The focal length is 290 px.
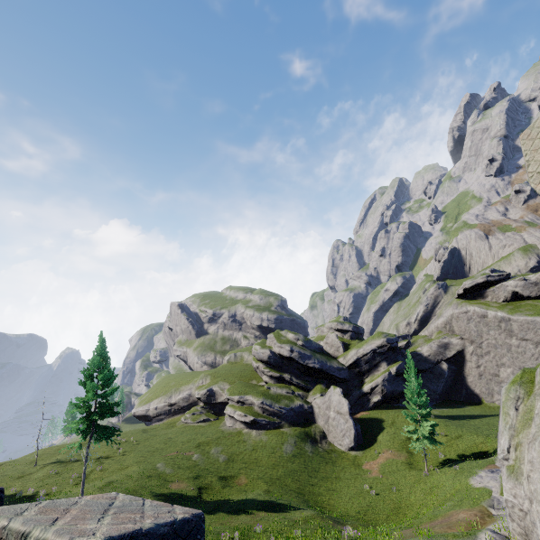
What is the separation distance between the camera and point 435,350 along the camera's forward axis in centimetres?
5609

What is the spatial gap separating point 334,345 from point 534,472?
45.4 m

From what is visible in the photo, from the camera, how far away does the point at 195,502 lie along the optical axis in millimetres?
28638

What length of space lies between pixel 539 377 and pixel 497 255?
67246 mm

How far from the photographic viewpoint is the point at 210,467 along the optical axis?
120 feet

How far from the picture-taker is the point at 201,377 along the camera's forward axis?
6137 cm

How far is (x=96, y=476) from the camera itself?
114 ft

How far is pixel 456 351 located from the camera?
2176 inches

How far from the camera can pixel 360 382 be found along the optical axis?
5431 centimetres

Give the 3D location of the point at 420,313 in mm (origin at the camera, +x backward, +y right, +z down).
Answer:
(-68821, 36420, 10787)

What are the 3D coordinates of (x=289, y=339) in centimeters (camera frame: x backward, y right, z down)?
(-5638, 386, 1388)

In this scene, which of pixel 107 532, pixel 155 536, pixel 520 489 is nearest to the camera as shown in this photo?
pixel 107 532

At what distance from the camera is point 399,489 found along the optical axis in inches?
1260

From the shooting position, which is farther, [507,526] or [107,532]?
[507,526]

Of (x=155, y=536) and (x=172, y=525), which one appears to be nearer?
(x=155, y=536)

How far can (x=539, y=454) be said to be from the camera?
1448cm

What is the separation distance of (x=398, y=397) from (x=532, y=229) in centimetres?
5545

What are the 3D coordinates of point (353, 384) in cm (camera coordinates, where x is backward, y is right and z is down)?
(-5471, 1606, 2205)

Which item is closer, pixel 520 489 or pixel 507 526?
pixel 520 489

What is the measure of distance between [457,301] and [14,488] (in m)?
74.5

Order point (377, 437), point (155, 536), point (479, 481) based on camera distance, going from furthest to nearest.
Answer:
point (377, 437) → point (479, 481) → point (155, 536)

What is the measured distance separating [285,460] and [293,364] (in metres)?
17.9

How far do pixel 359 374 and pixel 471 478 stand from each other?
28.0 metres
